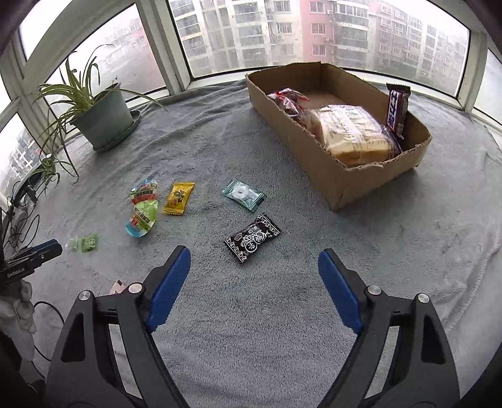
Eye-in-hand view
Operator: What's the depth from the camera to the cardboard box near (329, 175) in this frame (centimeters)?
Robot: 16.0 cm
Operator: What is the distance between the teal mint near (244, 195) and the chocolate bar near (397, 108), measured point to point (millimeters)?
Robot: 230 mm
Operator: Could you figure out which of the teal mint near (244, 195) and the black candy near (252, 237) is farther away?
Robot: the teal mint
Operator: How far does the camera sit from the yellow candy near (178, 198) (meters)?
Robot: 0.215 m
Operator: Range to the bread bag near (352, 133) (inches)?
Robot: 7.0 in
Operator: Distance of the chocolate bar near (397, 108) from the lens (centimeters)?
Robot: 17.9 cm
